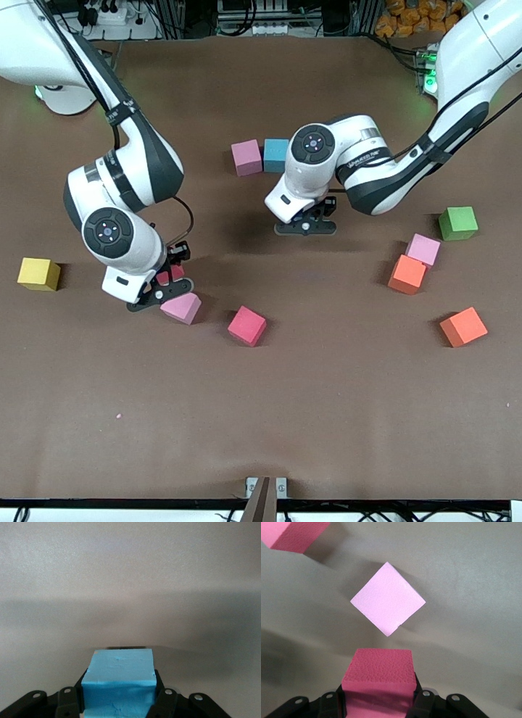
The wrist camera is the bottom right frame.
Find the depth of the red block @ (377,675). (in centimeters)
12.9 centimeters
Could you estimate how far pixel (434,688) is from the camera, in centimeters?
27.4 centimeters
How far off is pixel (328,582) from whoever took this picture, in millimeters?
232 millimeters
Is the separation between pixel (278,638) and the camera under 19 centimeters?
no
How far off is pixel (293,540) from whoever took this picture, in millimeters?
184 millimeters
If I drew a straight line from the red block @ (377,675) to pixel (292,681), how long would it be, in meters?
0.247 meters
